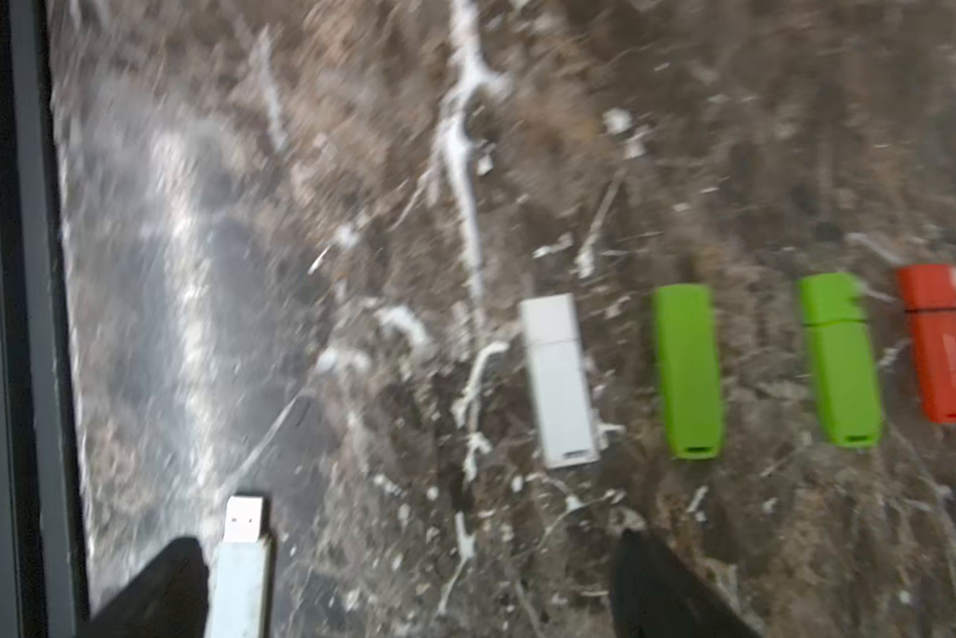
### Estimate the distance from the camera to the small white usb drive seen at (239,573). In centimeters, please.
Around 17.5 cm

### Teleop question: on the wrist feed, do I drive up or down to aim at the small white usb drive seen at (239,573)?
Down

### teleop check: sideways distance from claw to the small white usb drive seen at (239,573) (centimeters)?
Left: 5.9 cm

